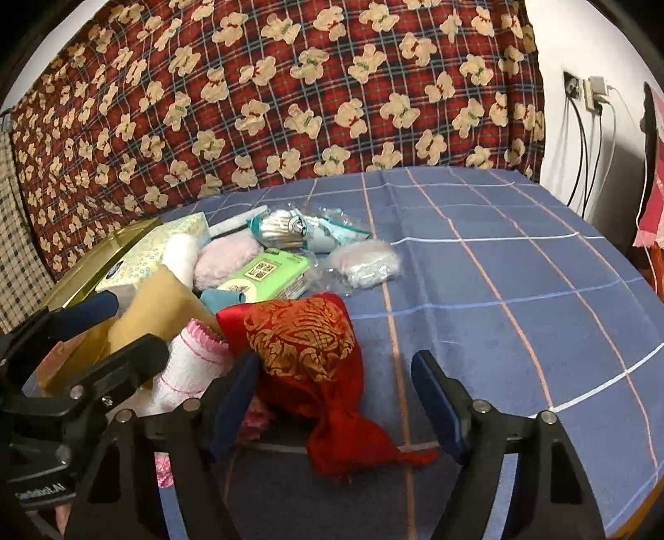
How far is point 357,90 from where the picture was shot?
0.37 m

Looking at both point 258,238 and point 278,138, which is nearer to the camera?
point 258,238

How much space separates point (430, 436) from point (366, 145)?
1.607 feet

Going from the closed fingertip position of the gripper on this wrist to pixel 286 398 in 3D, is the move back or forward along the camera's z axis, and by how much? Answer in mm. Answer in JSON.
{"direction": "back", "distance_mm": 20}

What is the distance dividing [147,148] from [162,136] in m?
0.05

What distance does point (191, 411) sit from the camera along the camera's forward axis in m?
0.07

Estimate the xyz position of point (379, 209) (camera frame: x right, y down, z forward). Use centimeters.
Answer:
(5.7, -9.8, 31.4)

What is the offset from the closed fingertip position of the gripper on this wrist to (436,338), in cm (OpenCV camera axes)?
(6.3, -0.3, 2.0)

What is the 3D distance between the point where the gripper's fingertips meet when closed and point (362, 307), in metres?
0.06

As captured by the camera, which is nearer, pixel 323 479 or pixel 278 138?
pixel 323 479

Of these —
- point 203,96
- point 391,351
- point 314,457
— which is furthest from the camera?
point 203,96

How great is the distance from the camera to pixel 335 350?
0.12 m

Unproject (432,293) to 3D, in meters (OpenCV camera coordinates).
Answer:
(0.073, 0.005, 0.182)

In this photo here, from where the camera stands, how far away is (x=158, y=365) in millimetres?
91

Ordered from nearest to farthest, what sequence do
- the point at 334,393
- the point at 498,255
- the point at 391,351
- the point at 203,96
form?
the point at 334,393
the point at 391,351
the point at 498,255
the point at 203,96

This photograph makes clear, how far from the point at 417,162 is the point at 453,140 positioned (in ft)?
0.31

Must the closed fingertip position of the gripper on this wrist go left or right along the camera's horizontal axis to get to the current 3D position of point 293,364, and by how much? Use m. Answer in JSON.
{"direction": "left", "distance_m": 0.020}

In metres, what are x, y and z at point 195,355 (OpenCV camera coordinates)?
(-0.065, 0.032, 0.103)

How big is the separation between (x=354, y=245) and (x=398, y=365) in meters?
0.11

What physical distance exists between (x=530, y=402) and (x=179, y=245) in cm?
28.1

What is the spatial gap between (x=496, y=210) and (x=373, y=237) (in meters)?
0.18

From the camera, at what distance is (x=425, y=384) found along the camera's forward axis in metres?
0.10

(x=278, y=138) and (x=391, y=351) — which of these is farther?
(x=278, y=138)

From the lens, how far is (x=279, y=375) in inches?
4.26

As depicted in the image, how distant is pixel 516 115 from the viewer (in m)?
0.34

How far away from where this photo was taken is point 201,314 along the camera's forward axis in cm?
12.4

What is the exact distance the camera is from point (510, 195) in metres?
0.32
